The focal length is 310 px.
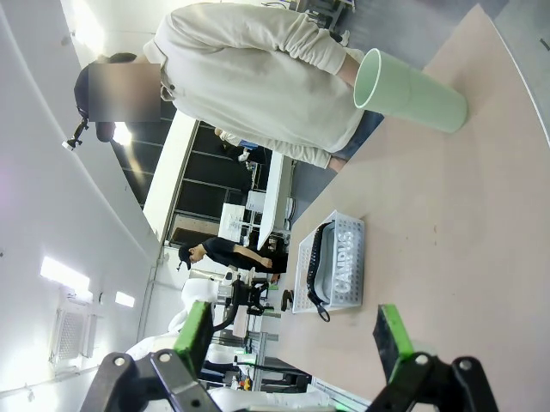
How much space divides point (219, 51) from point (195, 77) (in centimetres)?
9.3

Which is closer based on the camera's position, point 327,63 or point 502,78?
point 502,78

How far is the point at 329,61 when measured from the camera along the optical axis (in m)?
0.684

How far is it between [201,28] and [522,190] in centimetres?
72.8

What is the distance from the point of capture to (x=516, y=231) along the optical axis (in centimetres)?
24.8

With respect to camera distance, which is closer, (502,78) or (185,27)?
(502,78)

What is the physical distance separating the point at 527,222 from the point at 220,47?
0.731 meters

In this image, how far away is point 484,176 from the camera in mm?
307

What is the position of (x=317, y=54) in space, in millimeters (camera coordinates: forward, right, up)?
(672, 112, 384)

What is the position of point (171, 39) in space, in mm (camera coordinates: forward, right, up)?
(673, -248, 443)

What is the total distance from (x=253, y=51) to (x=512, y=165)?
25.88 inches

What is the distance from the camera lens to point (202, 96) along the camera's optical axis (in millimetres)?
797

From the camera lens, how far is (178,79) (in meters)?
0.761

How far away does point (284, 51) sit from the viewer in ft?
2.347

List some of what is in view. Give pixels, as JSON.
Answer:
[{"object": "cup", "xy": [412, 89]}, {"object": "basket", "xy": [301, 266]}]

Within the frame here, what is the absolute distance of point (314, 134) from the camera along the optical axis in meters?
0.861

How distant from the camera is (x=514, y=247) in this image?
0.249m
